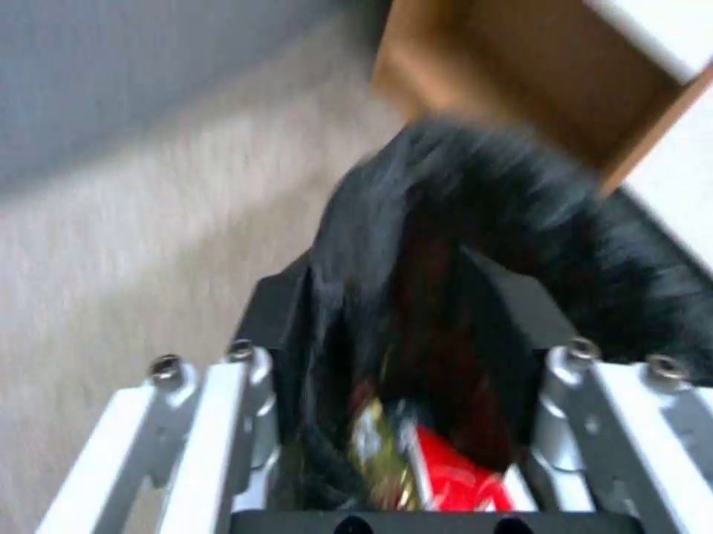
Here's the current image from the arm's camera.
What is the true 3D distance from pixel column 223, row 124 to pixel column 43, row 454? Use inches.
Answer: About 13.9 in
What is the true 3D distance from pixel column 90, row 196 to pixel column 610, row 132? Use inches.
Answer: About 33.0 in
What is the true 3D distance from pixel column 74, row 350 to pixel column 262, row 225? Use inches.
Answer: About 8.5 in
More than 12 in between the camera and pixel column 223, row 124?
Answer: Yes
Which object lies further away from the lens, pixel column 262, row 225 or pixel column 610, row 132?
Answer: Pixel column 610, row 132
Is distance camera to pixel column 74, row 350 smaller than 10 in?
Answer: No
Does the gap between the lens and pixel column 673, row 216 exceed 53 in?
Answer: No
How far off is pixel column 90, row 196 from whoever took this picture? Use inches.
Answer: About 15.9 in
